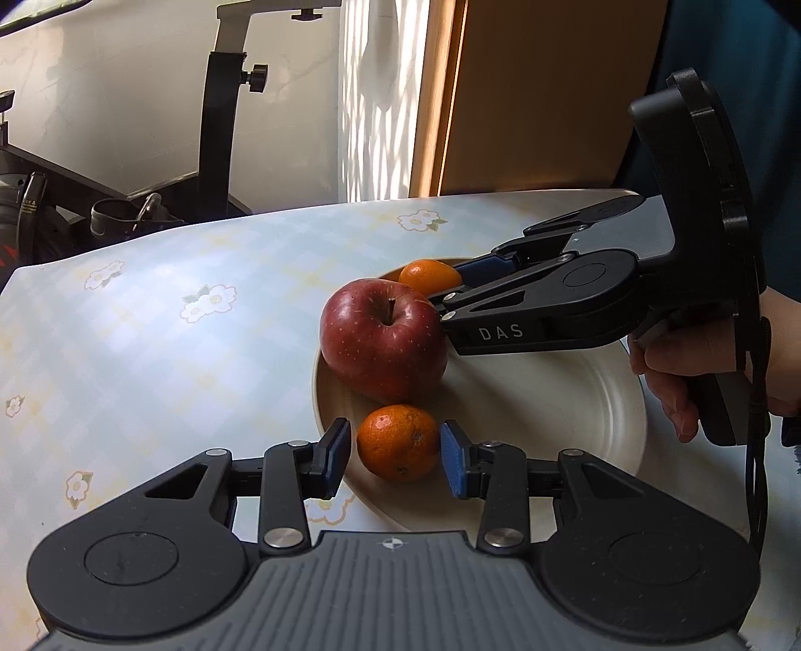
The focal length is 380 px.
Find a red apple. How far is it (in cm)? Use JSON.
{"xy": [382, 335], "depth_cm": 16.6}
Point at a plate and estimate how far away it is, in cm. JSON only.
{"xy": [543, 403], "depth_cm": 21.0}
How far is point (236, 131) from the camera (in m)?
0.763
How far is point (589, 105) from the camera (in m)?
0.358
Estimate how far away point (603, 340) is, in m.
0.116
